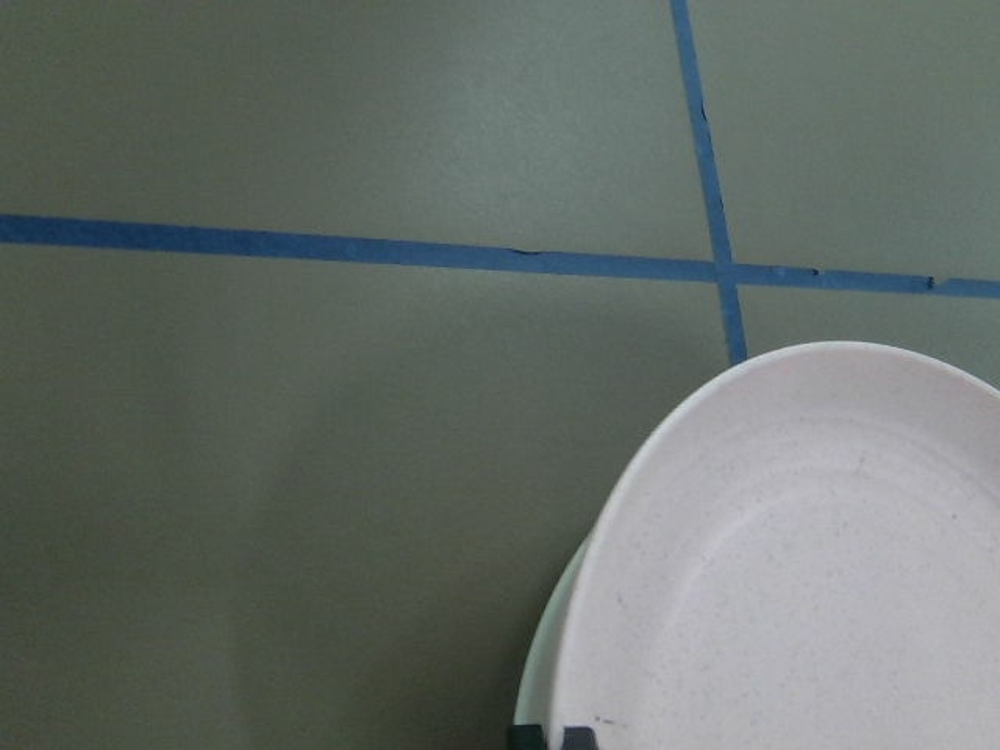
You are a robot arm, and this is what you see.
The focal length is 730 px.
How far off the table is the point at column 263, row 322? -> It's 0.000 m up.
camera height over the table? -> It's 0.257 m up.
